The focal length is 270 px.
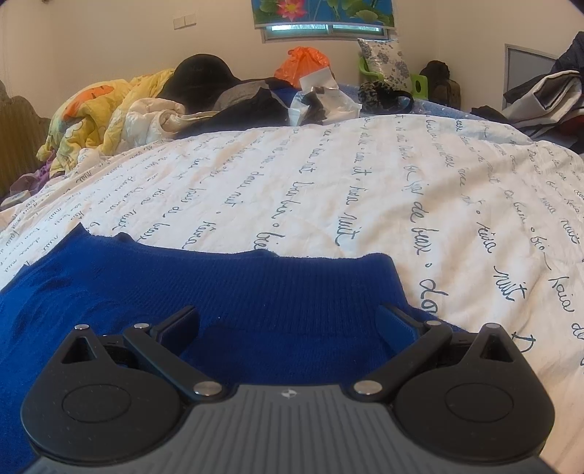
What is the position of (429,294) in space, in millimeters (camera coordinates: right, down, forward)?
(91, 31, 161)

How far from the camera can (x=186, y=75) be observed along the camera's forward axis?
75.7 cm

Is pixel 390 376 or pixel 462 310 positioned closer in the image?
pixel 390 376

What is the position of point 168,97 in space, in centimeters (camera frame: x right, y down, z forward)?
(-41.0, -50.4, 75.4)

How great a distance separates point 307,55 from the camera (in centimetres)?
122.0

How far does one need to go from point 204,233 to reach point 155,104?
2.244 ft

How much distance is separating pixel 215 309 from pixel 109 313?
74mm

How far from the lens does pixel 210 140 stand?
0.55 meters

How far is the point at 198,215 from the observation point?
0.28 meters

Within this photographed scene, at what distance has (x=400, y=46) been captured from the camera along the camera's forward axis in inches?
73.55

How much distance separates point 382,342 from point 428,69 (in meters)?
2.79

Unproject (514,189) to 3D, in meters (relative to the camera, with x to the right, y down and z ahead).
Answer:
(0.285, -0.074, 0.258)

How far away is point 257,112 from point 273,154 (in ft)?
1.04

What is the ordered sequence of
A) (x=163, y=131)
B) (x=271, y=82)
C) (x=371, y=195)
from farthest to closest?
(x=271, y=82) → (x=163, y=131) → (x=371, y=195)

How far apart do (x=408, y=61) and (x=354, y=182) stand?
258.6cm

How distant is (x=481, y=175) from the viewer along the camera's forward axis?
0.29m

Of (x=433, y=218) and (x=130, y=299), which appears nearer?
(x=130, y=299)

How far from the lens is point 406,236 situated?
0.693 ft

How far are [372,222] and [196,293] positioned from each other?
154mm

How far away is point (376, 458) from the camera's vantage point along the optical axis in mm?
37

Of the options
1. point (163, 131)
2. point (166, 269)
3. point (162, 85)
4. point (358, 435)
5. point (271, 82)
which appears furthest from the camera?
point (271, 82)

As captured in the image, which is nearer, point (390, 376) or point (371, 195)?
point (390, 376)

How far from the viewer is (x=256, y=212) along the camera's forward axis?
0.27 metres
